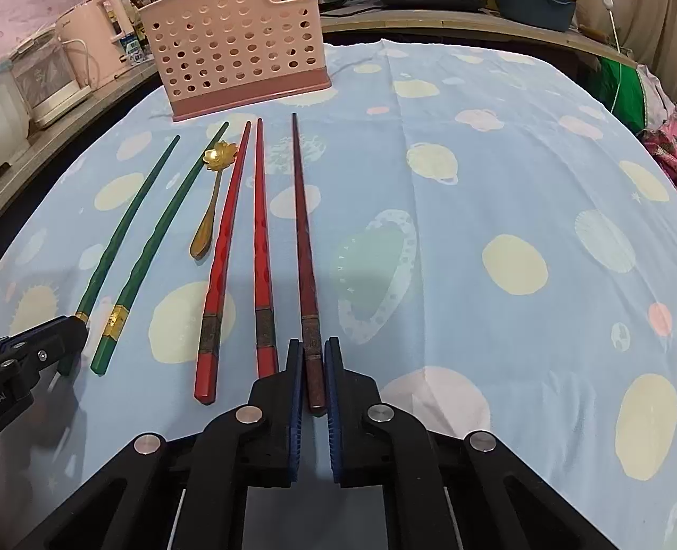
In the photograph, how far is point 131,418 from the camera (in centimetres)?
11.5

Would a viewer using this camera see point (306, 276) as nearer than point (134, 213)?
Yes

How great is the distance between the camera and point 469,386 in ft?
0.37

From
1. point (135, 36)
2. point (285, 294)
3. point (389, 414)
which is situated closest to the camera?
point (389, 414)

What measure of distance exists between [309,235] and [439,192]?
78 mm

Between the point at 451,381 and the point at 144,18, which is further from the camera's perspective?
the point at 144,18

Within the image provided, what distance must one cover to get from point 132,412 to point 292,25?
345 millimetres

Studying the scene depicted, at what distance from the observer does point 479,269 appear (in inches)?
5.64

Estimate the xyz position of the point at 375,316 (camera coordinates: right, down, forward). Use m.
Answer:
(0.016, 0.017, 0.136)

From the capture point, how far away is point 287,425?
0.242ft

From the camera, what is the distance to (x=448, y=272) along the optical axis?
5.70 inches

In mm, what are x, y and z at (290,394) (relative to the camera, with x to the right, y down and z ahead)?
(-13, 33, 86)

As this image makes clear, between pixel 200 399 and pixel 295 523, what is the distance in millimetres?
61

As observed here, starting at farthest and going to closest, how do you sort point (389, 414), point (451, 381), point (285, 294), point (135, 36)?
point (135, 36) > point (285, 294) > point (451, 381) > point (389, 414)

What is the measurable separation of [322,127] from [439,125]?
0.09 meters

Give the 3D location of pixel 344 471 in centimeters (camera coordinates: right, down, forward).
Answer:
(0.2, 4.3, 6.3)

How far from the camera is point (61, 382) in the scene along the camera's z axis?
0.416 ft

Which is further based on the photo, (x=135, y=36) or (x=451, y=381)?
(x=135, y=36)

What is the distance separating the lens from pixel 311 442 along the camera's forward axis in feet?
0.35

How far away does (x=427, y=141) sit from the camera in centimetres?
21.6

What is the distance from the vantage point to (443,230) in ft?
0.53

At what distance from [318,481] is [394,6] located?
93.5cm

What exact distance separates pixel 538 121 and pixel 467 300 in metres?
0.21
